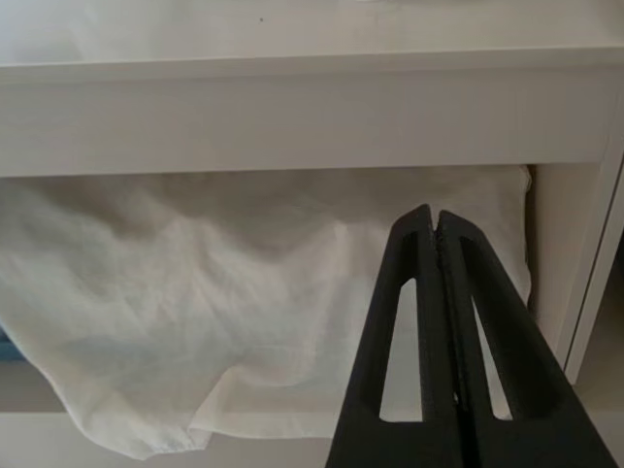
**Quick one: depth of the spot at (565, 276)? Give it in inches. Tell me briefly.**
From the lens, the spot at (565, 276) is about 24.1 inches away.

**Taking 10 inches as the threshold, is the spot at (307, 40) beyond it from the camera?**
Yes.

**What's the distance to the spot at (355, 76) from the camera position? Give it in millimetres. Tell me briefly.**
The distance from the camera to the spot at (355, 76) is 447 millimetres.

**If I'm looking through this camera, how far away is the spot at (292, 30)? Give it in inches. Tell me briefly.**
In this image, the depth of the spot at (292, 30) is roughly 18.5 inches.

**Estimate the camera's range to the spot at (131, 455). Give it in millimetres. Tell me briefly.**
Along the camera's viewing axis, the spot at (131, 455) is 859 millimetres out.

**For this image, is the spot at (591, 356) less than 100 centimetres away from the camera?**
Yes.

